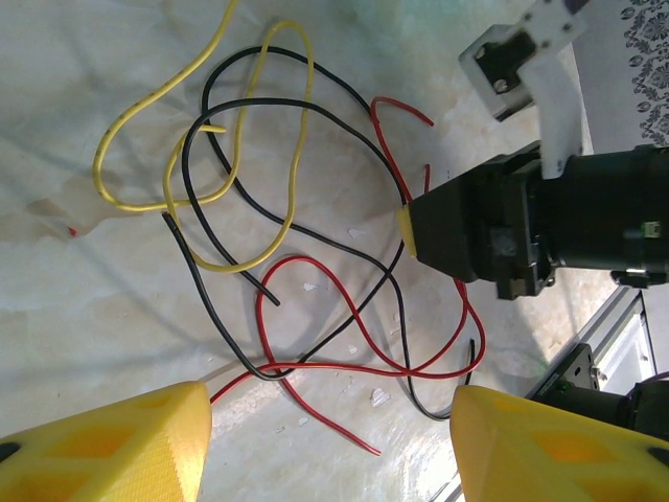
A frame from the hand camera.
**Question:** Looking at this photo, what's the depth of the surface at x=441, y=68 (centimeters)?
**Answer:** Looks like 35.0 cm.

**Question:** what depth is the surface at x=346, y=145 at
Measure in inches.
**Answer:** It's about 11.1 in away.

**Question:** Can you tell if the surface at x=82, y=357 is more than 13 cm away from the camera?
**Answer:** Yes

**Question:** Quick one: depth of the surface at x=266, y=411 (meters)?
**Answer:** I'd estimate 0.233 m.

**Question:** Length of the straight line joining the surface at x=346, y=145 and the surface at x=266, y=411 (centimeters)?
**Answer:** Around 17.7 cm.

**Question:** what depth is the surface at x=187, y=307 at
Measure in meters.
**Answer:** Looks like 0.210 m.

